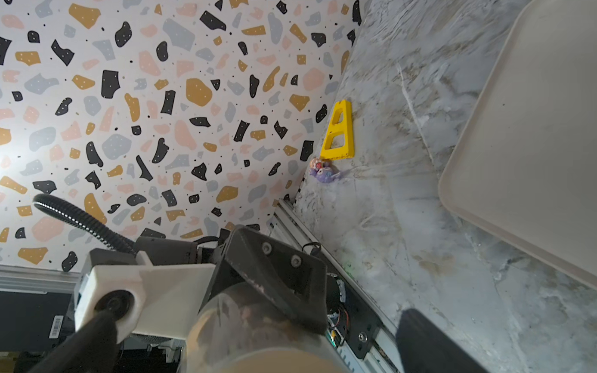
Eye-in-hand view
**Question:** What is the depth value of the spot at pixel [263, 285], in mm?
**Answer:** 146mm

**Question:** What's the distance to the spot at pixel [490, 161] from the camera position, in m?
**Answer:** 0.392m

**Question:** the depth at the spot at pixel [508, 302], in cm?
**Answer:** 35.8cm

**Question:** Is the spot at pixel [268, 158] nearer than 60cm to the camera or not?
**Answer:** No

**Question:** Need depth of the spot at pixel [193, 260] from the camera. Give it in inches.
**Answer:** 10.2in

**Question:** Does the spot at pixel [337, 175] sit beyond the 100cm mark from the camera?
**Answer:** No

